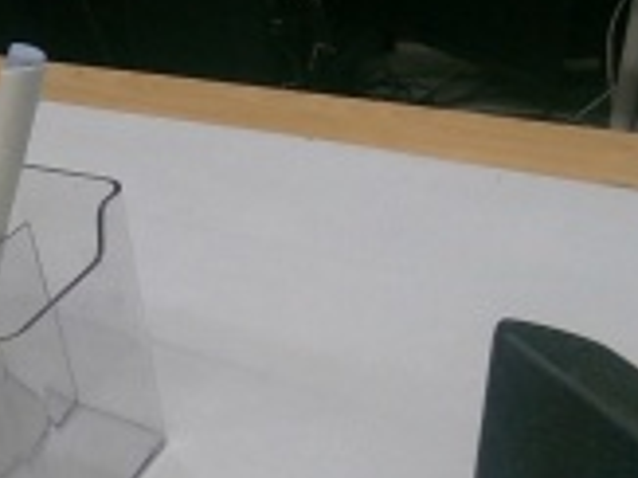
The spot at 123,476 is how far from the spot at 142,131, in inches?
Roughly 11 in.
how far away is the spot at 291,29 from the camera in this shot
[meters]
The depth is 2.01 m.
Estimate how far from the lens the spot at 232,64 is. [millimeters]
Looks like 1675 mm.
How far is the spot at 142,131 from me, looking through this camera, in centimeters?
It's roughly 51 cm from the lens.
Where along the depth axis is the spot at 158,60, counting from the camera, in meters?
It's 1.66 m away.
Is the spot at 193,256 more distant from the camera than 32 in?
no
